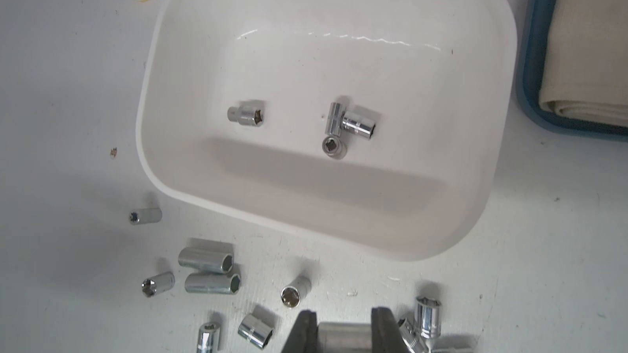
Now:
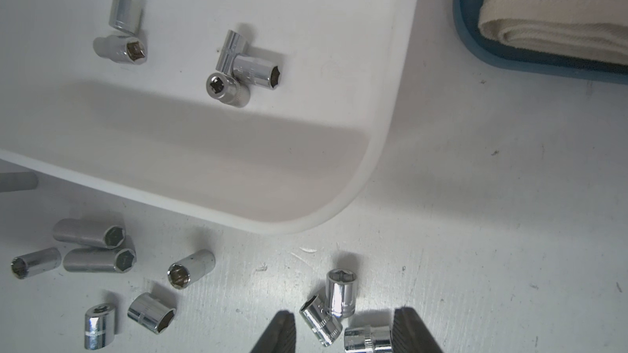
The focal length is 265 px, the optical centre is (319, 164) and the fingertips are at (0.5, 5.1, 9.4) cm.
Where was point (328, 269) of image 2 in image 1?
[412, 296]
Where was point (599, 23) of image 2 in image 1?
out of view
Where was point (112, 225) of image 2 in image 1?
[227, 253]
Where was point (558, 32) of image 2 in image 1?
[605, 109]
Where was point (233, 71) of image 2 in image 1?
[339, 131]
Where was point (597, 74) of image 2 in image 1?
out of view
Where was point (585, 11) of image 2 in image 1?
[627, 96]
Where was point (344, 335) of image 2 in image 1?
out of view
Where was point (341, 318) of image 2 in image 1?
[427, 339]
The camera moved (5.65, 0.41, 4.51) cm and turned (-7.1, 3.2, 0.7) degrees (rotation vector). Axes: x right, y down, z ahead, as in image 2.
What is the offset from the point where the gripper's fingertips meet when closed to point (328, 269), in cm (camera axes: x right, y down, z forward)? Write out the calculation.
Match in image 1: (412, 296)
Lens distortion: small
Corrected for the turn = (412, 296) rotated by (7.1, -3.2, -0.7) degrees = (393, 254)
Parallax in x = 393 − 328 = 65 px
Pixels from centre = 393 − 319 = 74 px
Depth = (focal length × move right − pixels from centre × move ahead) / parallax = (265 × 5.65 − 74 × 4.51) / 65 = (1497.25 − 333.74) / 65 = 1163.51 / 65 = 17.9 cm
Right of the camera ≈ 0.6 cm
Down from the camera ≈ 6.7 cm
From the fingertips = (right, down, depth) − fingertips = (0.6, 6.7, 17.9) − (0.5, 5.1, 9.4) = (0.1, 1.6, 8.5) cm
Is that point where the fingertips would close? no
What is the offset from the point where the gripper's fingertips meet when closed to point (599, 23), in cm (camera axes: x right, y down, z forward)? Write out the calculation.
Match in image 1: out of view, so can't triangulate
Depth ≈ 12.3 cm
Right of the camera ≈ 13.1 cm
Down from the camera ≈ -6.2 cm
From the fingertips = (right, down, depth) − fingertips = (13.1, -6.2, 12.3) − (0.5, 5.1, 9.4) = (12.6, -11.3, 2.9) cm
Is that point where the fingertips would close? no
